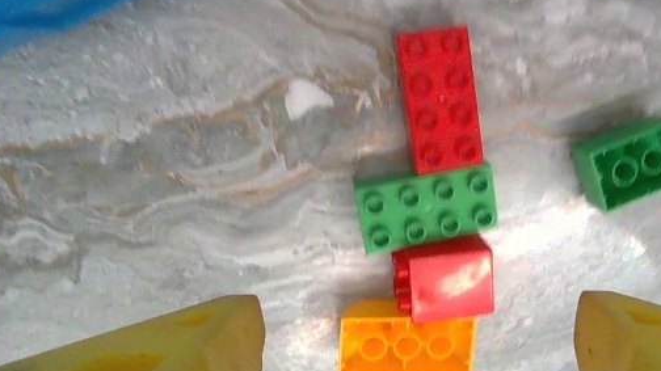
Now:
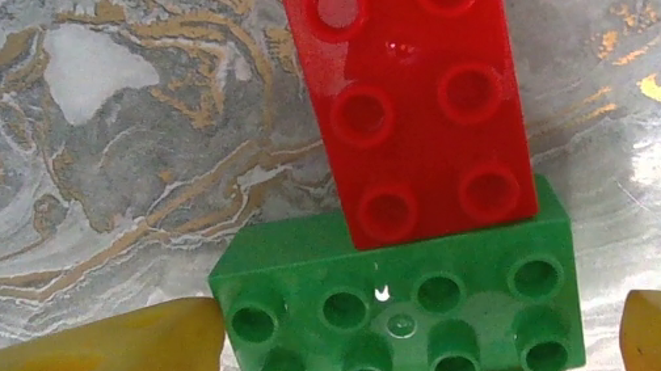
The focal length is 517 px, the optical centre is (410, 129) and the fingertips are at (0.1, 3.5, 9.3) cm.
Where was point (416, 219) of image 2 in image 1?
[441, 161]
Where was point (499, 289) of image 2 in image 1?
[467, 191]
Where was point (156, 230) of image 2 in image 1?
[315, 170]
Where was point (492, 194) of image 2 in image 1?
[469, 152]
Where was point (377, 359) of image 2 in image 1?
[420, 222]
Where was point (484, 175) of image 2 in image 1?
[467, 144]
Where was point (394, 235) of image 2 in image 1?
[432, 167]
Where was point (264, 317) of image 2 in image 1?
[379, 203]
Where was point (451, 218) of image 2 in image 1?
[454, 161]
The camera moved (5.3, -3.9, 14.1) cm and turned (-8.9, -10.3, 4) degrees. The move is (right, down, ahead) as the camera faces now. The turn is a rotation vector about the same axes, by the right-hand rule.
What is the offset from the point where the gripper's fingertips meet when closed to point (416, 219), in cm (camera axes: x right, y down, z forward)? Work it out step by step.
In image 1: (441, 161)
Lens distortion: small
With the camera's turn undone = (441, 161) rotated by (8.9, 10.3, -4) degrees = (536, 74)
Shift in y = 74 - 219 = -145 px
Pixels from centre = 74 - 129 = -55 px
Depth = (focal length * move down - pixels from centre * move ahead) / shift = (517 * (-3.9) - (-55) * 14.1) / (-145) = (-2016.3 - (-775.5)) / (-145) = -1240.8 / (-145) = 8.6 cm
Right of the camera = (x - centre x) * depth / focal length = (416 - 410) * 8.6 / 517 = 0.1 cm
Down from the camera = (y - centre y) * depth / focal length = (219 - 129) * 8.6 / 517 = 1.5 cm
Offset = (right, down, depth) - fingertips = (0.1, 1.5, 8.6) - (0.1, 3.5, 9.3) = (0.0, -2.0, -0.7) cm
Between the fingers? no
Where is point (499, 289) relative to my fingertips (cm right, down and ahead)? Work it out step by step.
In image 1: (467, 191)
Lens distortion: small
With the camera's turn undone = (467, 191) rotated by (8.9, 10.3, -4) degrees = (565, 103)
Shift in y = 103 - 289 = -186 px
Pixels from centre = 103 - 129 = -26 px
Depth = (focal length * move down - pixels from centre * move ahead) / shift = (517 * (-3.9) - (-26) * 14.1) / (-186) = (-2016.3 - (-366.6)) / (-186) = -1649.7 / (-186) = 8.9 cm
Right of the camera = (x - centre x) * depth / focal length = (499 - 410) * 8.9 / 517 = 1.5 cm
Down from the camera = (y - centre y) * depth / focal length = (289 - 129) * 8.9 / 517 = 2.8 cm
Offset = (right, down, depth) - fingertips = (1.5, 2.8, 8.9) - (0.1, 3.5, 9.3) = (1.4, -0.7, -0.4) cm
Between the fingers? yes
